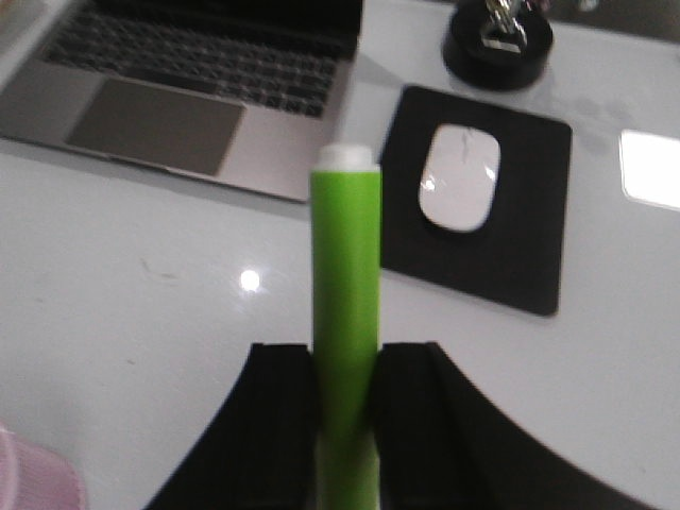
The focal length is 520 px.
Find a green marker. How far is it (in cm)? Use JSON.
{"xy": [345, 175], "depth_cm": 9.7}
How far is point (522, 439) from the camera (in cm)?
7.9
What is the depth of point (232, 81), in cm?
50.5
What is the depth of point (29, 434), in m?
0.335
